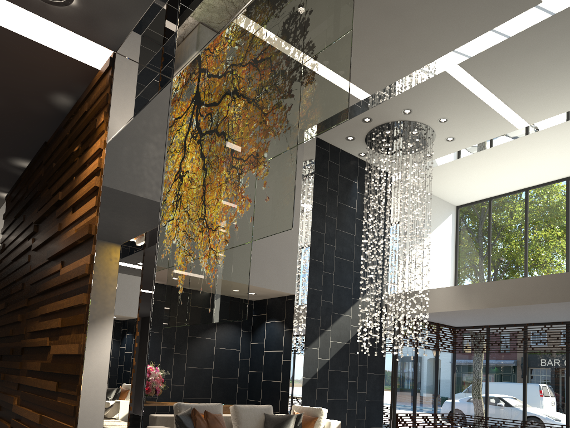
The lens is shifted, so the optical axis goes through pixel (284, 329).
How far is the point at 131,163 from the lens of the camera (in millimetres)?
2386

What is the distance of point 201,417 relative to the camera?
6.06 m

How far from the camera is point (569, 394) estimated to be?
9.83 metres

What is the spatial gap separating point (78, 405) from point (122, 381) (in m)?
0.23

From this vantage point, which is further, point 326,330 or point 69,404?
point 326,330

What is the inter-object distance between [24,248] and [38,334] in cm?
89

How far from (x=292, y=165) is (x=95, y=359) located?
1.80 m

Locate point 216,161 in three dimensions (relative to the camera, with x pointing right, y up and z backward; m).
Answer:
(-0.57, 1.40, -4.00)

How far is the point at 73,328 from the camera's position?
2.35 m

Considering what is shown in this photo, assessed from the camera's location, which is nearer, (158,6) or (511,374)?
(158,6)

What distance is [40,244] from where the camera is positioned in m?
3.07

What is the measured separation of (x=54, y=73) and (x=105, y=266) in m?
1.16

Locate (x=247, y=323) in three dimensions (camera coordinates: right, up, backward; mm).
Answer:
(-755, 119, -9642)

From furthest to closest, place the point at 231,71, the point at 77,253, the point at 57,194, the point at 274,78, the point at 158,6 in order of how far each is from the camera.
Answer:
the point at 231,71, the point at 274,78, the point at 57,194, the point at 77,253, the point at 158,6

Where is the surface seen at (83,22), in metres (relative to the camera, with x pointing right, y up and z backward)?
(-0.91, 1.38, -2.16)

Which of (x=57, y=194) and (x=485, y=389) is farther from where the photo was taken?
(x=485, y=389)

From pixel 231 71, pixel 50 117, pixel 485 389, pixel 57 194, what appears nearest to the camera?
pixel 57 194

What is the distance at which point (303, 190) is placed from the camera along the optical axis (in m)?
9.00

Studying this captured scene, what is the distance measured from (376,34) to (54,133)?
5043mm

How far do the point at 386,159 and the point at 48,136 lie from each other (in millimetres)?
7294

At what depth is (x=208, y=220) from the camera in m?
3.99

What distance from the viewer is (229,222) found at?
12.2 ft

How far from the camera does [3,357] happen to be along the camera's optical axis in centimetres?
374
